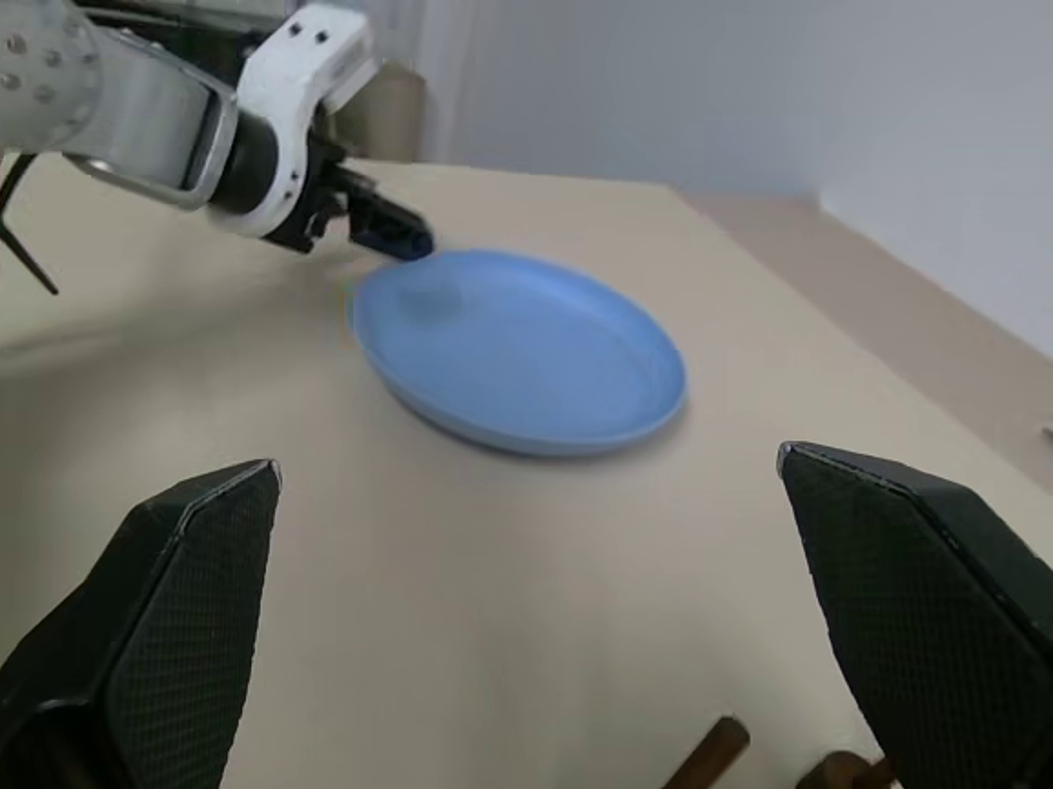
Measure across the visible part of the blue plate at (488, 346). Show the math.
Real span ~ 19.2 cm
Edges: (350, 312), (682, 395)
Span in pixels = sqrt((682 - 350)**2 + (395 - 312)**2) = 342 px
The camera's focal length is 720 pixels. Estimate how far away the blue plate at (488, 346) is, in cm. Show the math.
Distance = focal length * real span / span in pixels = 720 * 19.2 / 342 = 40.4 cm
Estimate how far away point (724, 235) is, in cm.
65.8
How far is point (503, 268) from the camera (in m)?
0.489
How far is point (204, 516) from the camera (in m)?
0.076
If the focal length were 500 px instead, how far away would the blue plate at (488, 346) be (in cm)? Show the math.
Distance = focal length * real span / span in pixels = 500 * 19.2 / 342 = 28.1 cm
